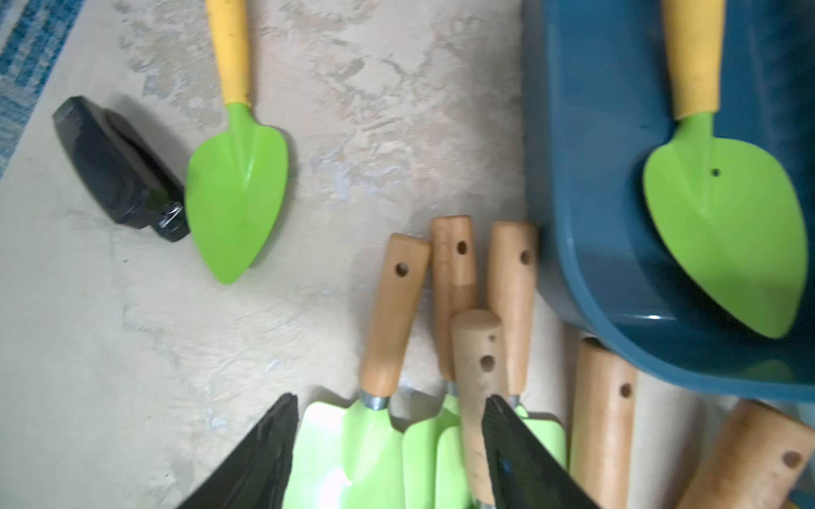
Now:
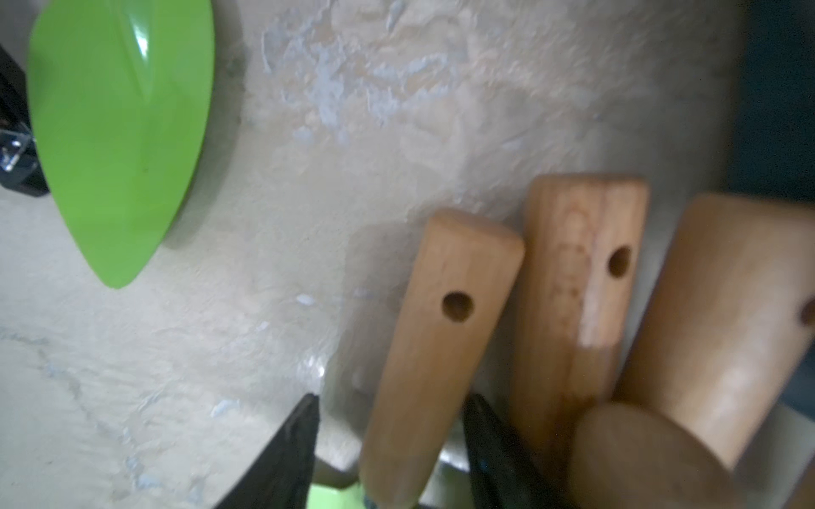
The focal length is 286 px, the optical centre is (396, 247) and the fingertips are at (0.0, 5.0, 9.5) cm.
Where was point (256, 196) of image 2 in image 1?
[301, 236]
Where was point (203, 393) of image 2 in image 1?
[261, 356]
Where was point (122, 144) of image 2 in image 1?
[232, 210]
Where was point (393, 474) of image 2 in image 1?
[378, 363]
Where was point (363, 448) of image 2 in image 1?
[359, 373]
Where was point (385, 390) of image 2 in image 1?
[372, 319]
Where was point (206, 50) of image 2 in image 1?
[283, 164]
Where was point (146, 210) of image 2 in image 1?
[246, 242]
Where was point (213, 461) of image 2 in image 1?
[264, 403]
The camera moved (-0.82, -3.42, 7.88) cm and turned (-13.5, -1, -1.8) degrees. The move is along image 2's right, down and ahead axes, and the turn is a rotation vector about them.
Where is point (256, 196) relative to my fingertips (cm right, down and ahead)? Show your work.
In image 1: (301, 236)
Lens distortion: small
Without the rotation = (301, 236) rotated by (13.5, 1, 1.8) degrees = (304, 164)
Parallax in x = 304 - 256 = 48 px
Pixels from centre = 304 - 396 = -92 px
Depth = (focal length * move right - pixels from centre * move ahead) / parallax = (286 * (-0.82) - (-92) * 7.88) / 48 = (-234.52 - (-724.96)) / 48 = 490.44 / 48 = 10.2 cm
Right of the camera = (x - centre x) * depth / focal length = (256 - 396) * 10.2 / 286 = -5.0 cm
Down from the camera = (y - centre y) * depth / focal length = (196 - 247) * 10.2 / 286 = -1.8 cm
From the fingertips = (right, down, depth) - fingertips = (-5.0, -1.8, 10.2) - (0.0, 5.0, 9.5) = (-5.0, -6.8, 0.7) cm
Would closing now pinch that exact spot? no
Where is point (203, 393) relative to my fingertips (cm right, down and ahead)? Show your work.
In image 1: (261, 356)
Lens distortion: small
Without the rotation = (261, 356) rotated by (13.5, 1, 1.8) degrees = (272, 280)
Parallax in y = 280 - 393 = -113 px
Pixels from centre = 280 - 247 = 33 px
Depth = (focal length * move down - pixels from centre * move ahead) / parallax = (286 * (-3.42) - 33 * 7.88) / (-113) = (-978.12 - 260.04) / (-113) = -1238.16 / (-113) = 11.0 cm
Right of the camera ≈ -7.5 cm
Down from the camera ≈ 5.3 cm
From the fingertips = (right, down, depth) - fingertips = (-7.5, 5.3, 11.0) - (0.0, 5.0, 9.5) = (-7.5, 0.3, 1.5) cm
Would closing now pinch that exact spot? no
